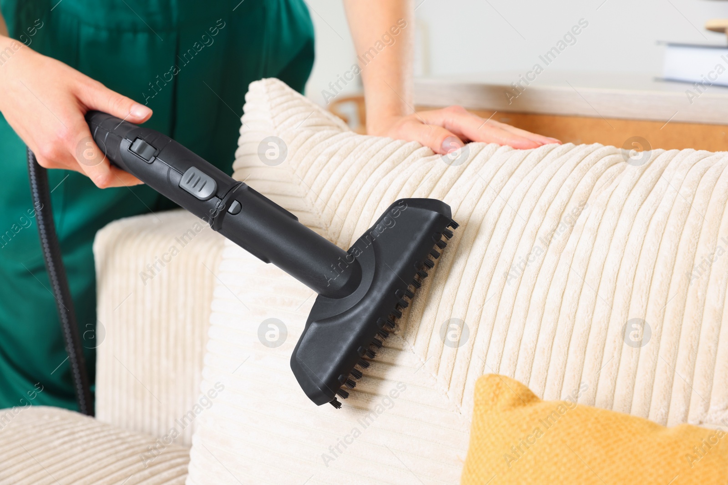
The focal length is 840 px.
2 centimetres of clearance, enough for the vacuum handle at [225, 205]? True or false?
false
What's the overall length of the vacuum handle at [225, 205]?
25.4 centimetres
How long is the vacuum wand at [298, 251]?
28.4 centimetres
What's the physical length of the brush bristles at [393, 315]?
16.6 centimetres
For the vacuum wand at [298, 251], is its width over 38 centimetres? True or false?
false
